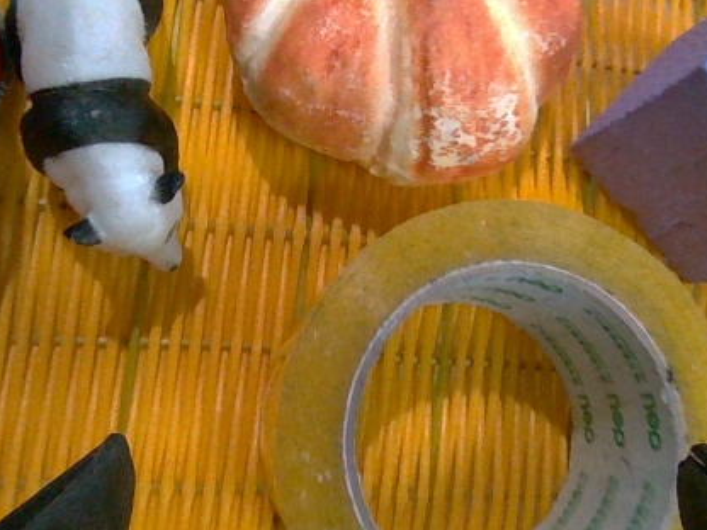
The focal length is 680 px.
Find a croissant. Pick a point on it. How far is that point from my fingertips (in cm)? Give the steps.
Where the fingertips would meet: pixel (396, 464), depth ≈ 10.2 cm
Croissant: pixel (415, 75), depth ≈ 15.9 cm
Forward = object depth - fingertip depth = 15.9 - 10.2 = 5.7 cm
Right of the fingertips ≈ 1.0 cm
Down from the fingertips ≈ -7.9 cm
Distance = √(forward² + right² + down²) = √(5.7² + 1.0² + (-7.9)²) = 9.8 cm
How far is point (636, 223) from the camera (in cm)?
21.4
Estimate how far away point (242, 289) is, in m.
0.192
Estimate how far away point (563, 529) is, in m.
0.181
